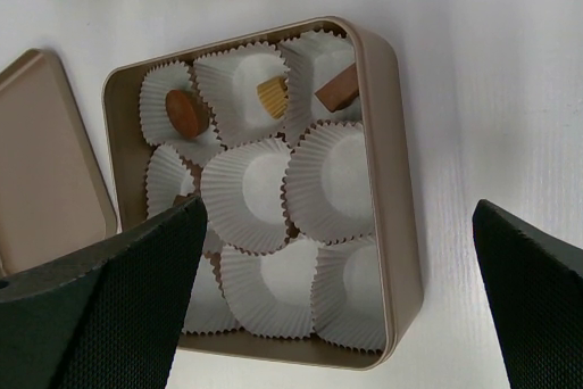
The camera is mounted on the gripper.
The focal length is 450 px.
From the lens, the brown block is about 25.9 centimeters away.
The side offset from the fingertips to the small tan chocolate at (273, 94) works out to 4.4 centimeters left.
The lateral move that lines the hand up with the tin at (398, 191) is 3.1 centimeters right.
To line the gripper up with the round brown chocolate at (188, 112), it needs to move 10.8 centimeters left.
With respect to the gripper tips, the lateral displacement of the brown block is 0.3 centimeters left.
Depth-wise, along the approach, the small tan chocolate at (273, 94) lies in front of the fingers by 12.8 centimeters.
